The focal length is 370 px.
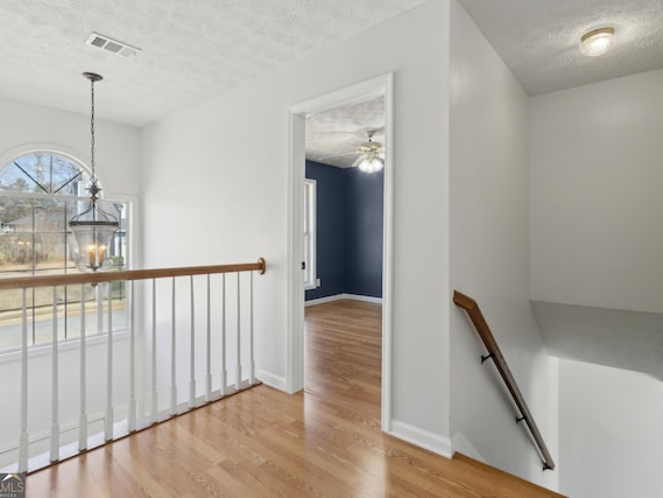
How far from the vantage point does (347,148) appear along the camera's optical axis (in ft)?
17.4

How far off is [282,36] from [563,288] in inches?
128

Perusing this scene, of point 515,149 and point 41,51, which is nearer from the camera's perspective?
point 41,51

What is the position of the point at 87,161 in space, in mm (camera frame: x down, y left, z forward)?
(-963, 2687, 3974)

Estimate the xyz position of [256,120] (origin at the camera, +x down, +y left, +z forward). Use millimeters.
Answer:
(-1051, 614, 2986)

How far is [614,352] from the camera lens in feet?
12.3

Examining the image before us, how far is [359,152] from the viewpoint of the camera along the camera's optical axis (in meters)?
5.50

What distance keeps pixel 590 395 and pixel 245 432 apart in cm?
456

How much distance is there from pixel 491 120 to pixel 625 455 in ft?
14.4

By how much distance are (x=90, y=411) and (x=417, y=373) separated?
11.2 ft

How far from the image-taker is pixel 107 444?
2042mm

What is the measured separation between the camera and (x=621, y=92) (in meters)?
3.18

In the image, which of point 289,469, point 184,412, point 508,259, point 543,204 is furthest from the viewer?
point 543,204

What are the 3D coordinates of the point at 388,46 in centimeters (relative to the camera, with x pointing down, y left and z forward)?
(-122, -34, 221)

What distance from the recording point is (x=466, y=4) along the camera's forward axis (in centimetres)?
208

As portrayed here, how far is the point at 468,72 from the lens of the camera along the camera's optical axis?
224 cm

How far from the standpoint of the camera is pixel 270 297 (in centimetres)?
290

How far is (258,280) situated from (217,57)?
171 cm

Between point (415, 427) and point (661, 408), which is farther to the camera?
point (661, 408)

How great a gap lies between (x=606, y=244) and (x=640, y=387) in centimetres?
225

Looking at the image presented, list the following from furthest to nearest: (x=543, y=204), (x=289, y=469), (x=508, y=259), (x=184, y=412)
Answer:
1. (x=543, y=204)
2. (x=508, y=259)
3. (x=184, y=412)
4. (x=289, y=469)

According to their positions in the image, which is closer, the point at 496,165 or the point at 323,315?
the point at 496,165

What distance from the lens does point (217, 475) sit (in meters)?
1.81
